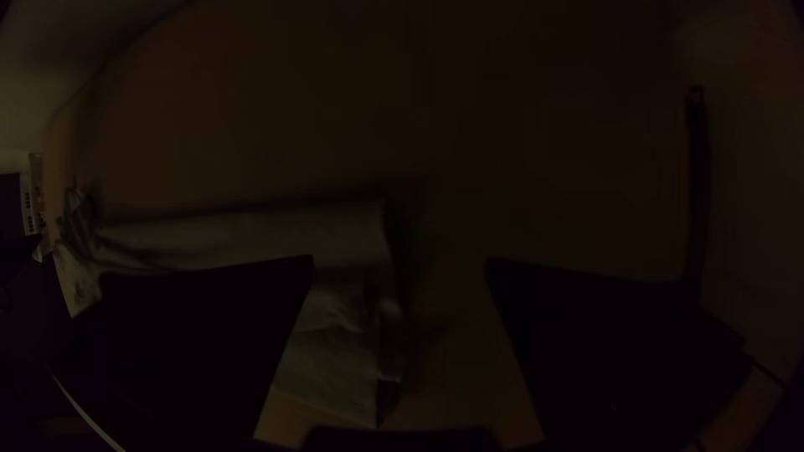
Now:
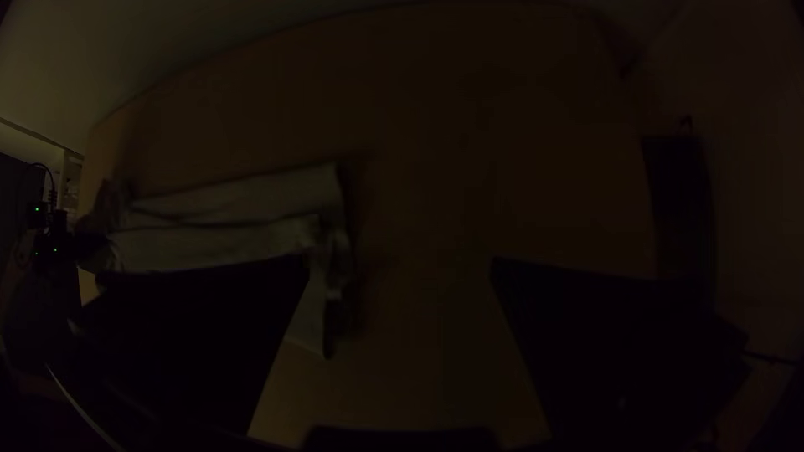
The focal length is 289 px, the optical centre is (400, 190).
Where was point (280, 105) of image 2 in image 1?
[210, 105]
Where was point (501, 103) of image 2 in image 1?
[539, 105]
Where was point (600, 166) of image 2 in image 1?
[648, 202]
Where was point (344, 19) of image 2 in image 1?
out of view
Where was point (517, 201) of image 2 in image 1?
[545, 254]
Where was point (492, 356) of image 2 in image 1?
[492, 406]
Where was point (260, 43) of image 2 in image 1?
[185, 10]
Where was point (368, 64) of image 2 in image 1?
[330, 31]
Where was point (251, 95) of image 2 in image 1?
[176, 91]
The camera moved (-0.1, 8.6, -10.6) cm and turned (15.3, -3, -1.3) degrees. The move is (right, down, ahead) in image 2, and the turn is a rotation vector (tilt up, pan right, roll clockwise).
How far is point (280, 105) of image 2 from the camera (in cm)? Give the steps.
Same point in image 1: (210, 105)
Lens distortion: too large to triangulate
Depth: about 32.6 cm
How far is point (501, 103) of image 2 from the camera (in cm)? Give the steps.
Same point in image 1: (539, 105)
Lens distortion: too large to triangulate
Depth: about 29.0 cm
